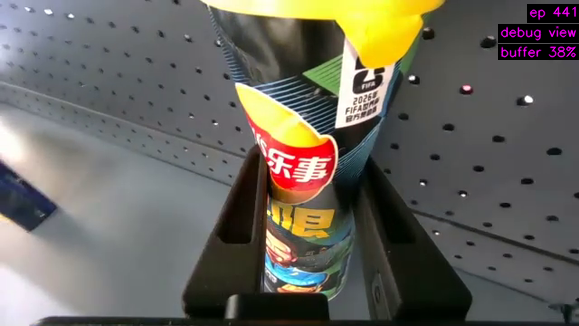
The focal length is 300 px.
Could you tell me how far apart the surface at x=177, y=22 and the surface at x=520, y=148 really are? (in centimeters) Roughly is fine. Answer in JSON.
{"result_cm": 24}
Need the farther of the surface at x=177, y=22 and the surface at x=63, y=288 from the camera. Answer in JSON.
{"result": "surface at x=63, y=288"}
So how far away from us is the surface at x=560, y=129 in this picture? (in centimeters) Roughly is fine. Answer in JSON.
{"result_cm": 16}
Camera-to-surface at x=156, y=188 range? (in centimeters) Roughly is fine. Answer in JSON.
{"result_cm": 36}
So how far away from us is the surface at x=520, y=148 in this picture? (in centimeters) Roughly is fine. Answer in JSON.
{"result_cm": 17}
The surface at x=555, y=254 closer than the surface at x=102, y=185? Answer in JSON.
{"result": true}
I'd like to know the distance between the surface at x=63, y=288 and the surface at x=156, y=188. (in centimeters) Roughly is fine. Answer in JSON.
{"result_cm": 13}
